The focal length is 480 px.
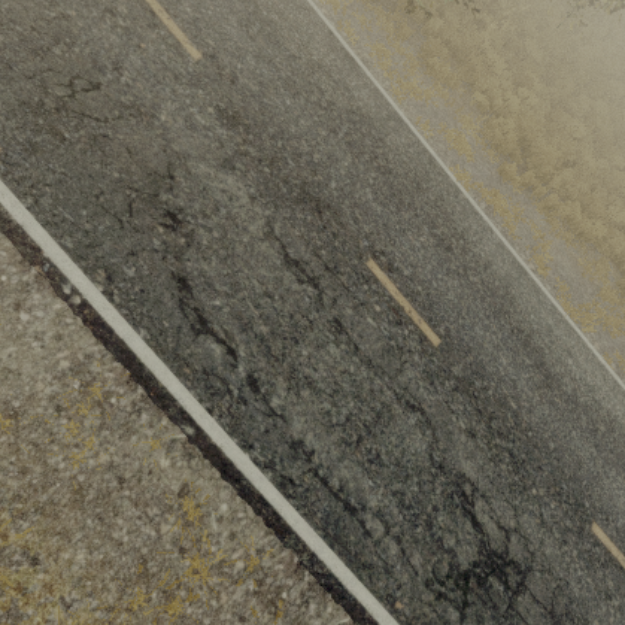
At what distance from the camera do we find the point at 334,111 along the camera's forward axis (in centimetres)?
850

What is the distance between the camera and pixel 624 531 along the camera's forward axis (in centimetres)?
877

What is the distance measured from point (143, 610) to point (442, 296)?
6.20 m

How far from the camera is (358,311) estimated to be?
23.6ft

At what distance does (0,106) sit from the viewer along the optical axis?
5.40 m

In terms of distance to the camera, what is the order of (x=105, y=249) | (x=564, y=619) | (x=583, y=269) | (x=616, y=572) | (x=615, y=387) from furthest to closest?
(x=583, y=269), (x=615, y=387), (x=616, y=572), (x=564, y=619), (x=105, y=249)

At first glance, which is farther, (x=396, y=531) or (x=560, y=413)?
(x=560, y=413)

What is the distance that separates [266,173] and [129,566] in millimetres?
5319

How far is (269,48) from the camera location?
26.6ft

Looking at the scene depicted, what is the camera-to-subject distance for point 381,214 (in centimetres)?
819

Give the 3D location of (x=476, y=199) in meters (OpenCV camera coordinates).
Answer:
(3.50, -2.45, 10.35)

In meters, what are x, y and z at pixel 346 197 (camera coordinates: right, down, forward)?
(0.55, -1.91, 7.87)

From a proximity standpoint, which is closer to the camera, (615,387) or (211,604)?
(211,604)

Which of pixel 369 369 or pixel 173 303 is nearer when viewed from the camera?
pixel 173 303

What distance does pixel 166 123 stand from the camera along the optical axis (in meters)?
6.47

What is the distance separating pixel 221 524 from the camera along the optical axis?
214 inches

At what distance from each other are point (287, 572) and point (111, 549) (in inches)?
79.6

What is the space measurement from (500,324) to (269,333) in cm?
480

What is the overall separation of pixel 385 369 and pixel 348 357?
26.1 inches

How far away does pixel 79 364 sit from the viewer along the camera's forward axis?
5.15m

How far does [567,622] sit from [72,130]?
32.0 ft

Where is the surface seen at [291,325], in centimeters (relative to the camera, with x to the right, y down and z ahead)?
(-30, 17, 651)

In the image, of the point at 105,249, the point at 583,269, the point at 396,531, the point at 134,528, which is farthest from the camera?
the point at 583,269
